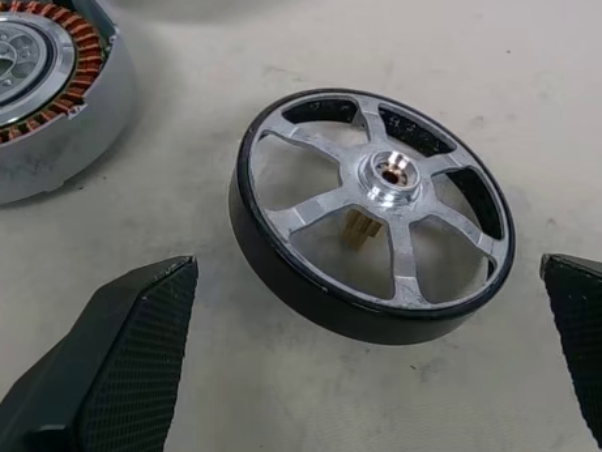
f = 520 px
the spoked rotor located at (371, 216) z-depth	134 millimeters
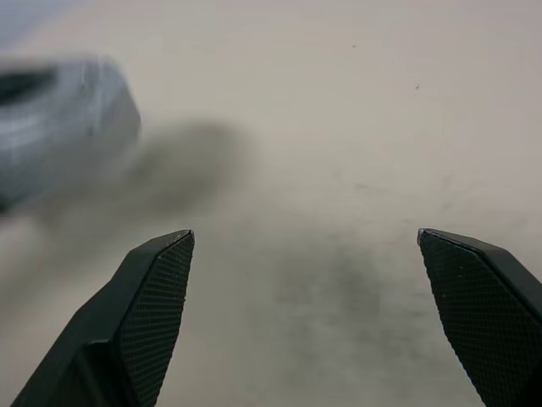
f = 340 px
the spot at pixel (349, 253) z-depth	169 millimeters
